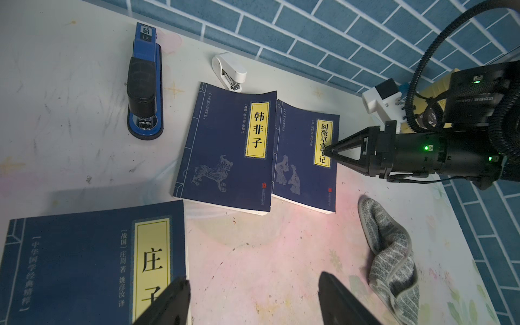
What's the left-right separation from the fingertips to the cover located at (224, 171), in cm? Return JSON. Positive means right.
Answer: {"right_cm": -4.2}
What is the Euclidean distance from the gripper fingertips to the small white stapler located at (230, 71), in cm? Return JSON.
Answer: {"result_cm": 28.9}
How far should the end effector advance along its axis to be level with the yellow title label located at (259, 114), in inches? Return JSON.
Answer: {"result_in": 9.5}
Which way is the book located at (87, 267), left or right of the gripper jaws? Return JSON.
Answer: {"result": "left"}
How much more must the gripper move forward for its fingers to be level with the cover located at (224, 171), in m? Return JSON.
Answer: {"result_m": 0.170}
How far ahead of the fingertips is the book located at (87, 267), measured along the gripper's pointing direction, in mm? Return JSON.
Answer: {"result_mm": 32}
